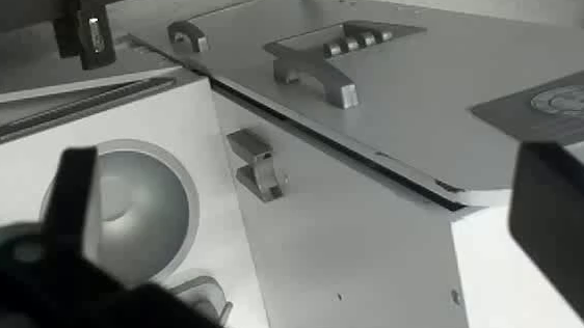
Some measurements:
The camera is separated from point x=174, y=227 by 77.3 centimetres.
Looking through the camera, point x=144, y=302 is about 9.5 centimetres away.
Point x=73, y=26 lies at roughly 42.5 centimetres from the camera.
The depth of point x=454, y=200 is 41.7 centimetres.
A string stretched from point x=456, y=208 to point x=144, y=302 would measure 34.3 centimetres.
